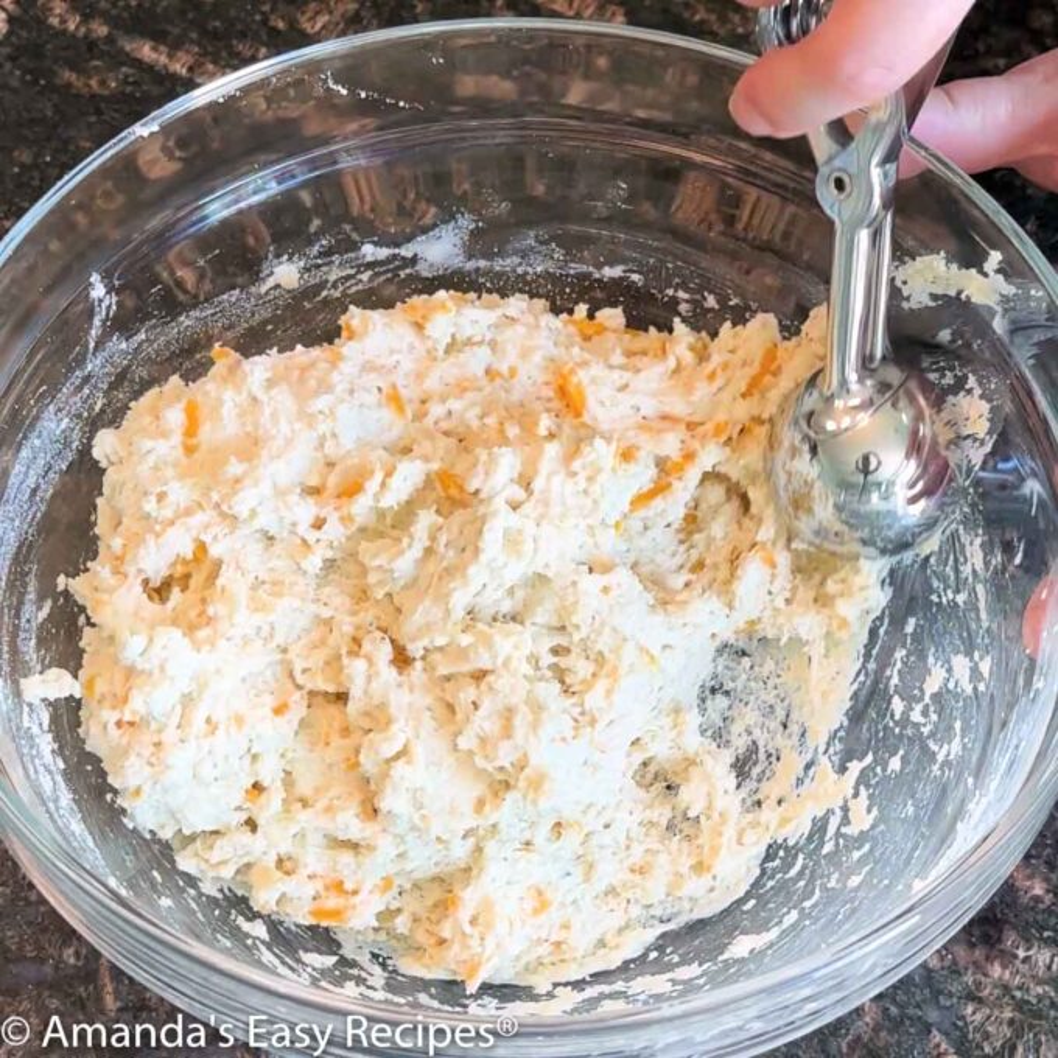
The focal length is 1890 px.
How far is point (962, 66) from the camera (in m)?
0.481
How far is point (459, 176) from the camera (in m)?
0.475
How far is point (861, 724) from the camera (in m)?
0.457
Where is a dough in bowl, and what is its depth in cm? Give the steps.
Position in the image: (470, 629)
Opposite edges: (91, 616), (862, 641)
Size in the image = √((862 − 91)² + (641 − 616)²) = 771 px
True size ≈ 18.0 cm
Depth = focal length × true size ÷ size in the image = 1890 × 18.0 ÷ 771 = 44.1 cm
